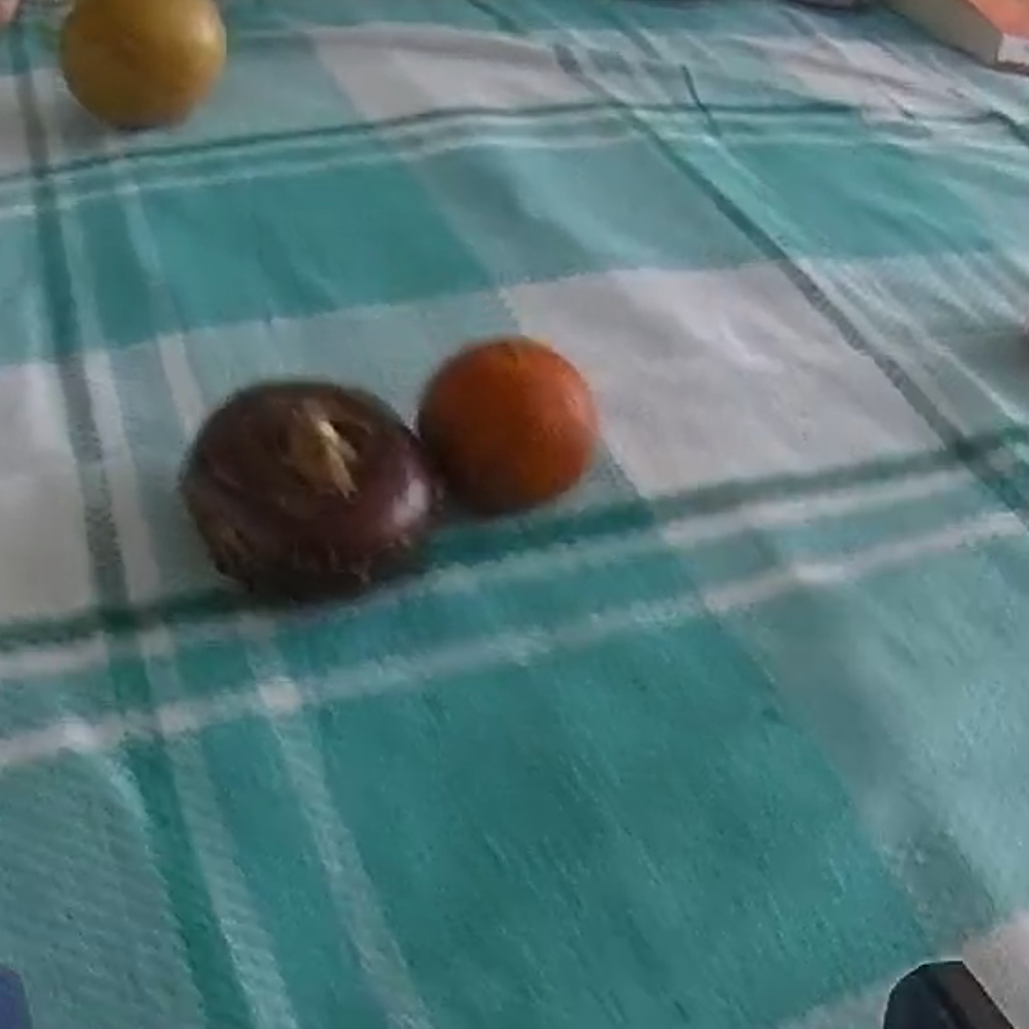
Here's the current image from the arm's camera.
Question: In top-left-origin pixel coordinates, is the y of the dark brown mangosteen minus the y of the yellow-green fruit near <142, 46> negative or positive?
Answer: Positive.

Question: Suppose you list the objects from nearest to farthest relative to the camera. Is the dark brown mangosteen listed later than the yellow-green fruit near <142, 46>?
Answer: No.

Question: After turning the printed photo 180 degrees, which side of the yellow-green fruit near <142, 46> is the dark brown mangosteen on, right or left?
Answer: Left.

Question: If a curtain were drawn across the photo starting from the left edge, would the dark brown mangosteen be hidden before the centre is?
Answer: Yes.

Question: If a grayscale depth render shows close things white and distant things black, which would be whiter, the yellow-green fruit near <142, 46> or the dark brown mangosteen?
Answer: The dark brown mangosteen.

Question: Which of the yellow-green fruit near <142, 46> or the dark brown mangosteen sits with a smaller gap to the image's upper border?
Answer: The yellow-green fruit.

